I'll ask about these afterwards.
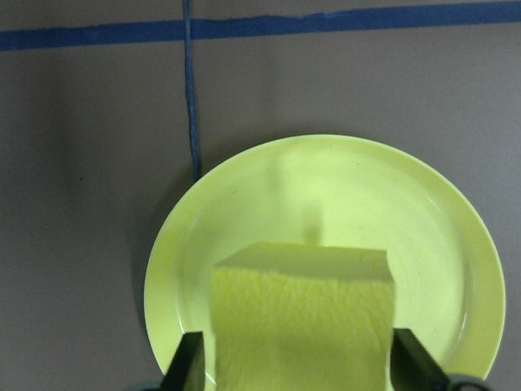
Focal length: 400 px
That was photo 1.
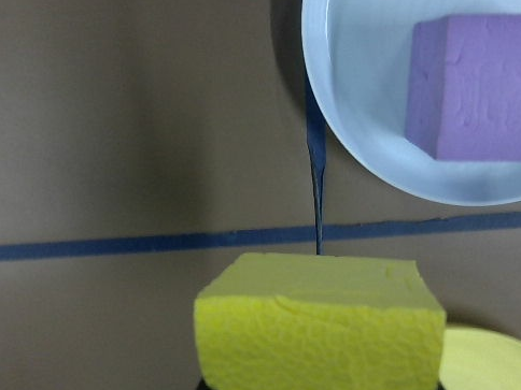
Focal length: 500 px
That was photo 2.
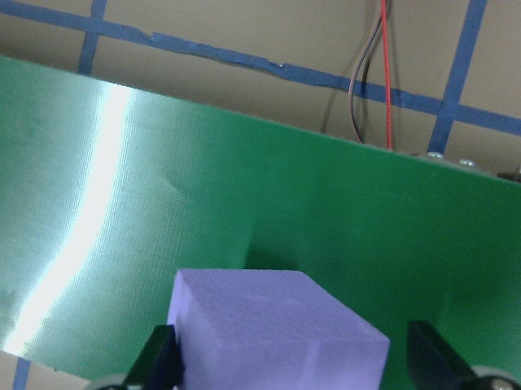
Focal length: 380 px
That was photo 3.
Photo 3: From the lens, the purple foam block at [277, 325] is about 12.6 centimeters away.
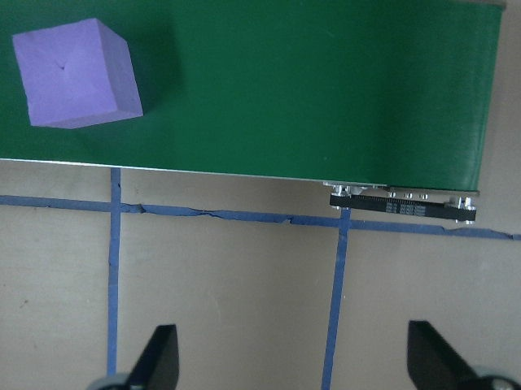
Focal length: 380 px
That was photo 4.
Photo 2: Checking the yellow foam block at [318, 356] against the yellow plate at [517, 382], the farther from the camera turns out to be the yellow plate.
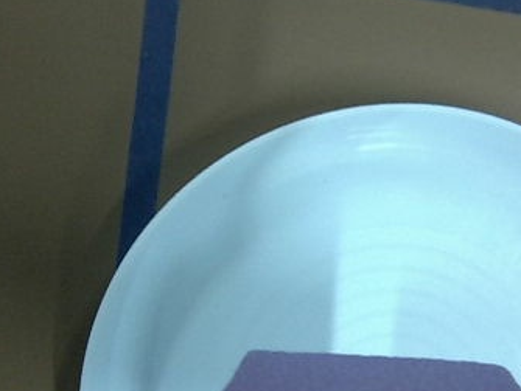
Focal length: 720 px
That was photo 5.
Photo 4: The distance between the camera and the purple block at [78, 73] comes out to 25.9 centimeters.
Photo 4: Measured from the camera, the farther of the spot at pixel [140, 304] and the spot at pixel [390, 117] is the spot at pixel [140, 304].
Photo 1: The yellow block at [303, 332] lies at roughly 14.6 centimeters from the camera.
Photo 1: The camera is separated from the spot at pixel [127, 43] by 21.5 centimeters.
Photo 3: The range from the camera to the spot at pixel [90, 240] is 18.8 centimeters.
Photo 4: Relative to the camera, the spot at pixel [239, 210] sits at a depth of 39.5 centimeters.
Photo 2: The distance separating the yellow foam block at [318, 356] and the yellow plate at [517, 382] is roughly 23.6 centimeters.
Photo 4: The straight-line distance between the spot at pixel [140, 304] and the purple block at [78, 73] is 25.3 centimeters.
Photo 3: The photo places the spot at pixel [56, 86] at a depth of 18.5 centimeters.
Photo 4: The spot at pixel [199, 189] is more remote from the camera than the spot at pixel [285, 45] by 9.0 centimeters.
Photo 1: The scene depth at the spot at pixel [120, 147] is 22.6 centimeters.
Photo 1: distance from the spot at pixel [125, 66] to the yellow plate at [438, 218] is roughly 18.4 centimeters
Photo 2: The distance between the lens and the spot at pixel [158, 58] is 26.2 centimeters.
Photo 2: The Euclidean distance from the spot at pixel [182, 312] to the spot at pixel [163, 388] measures 5.5 centimeters.
